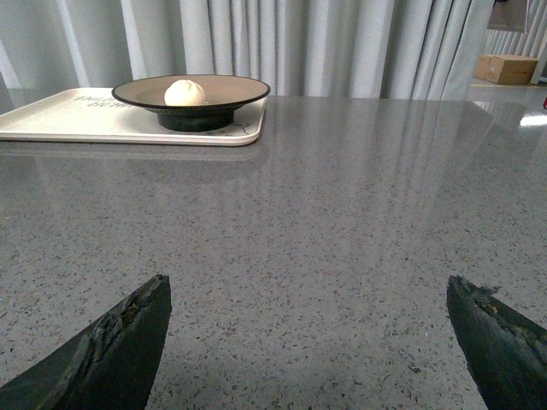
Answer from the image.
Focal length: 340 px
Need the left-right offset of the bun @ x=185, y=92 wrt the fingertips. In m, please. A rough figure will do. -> left: 0.13 meters
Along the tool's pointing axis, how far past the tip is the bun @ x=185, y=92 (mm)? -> around 405 millimeters
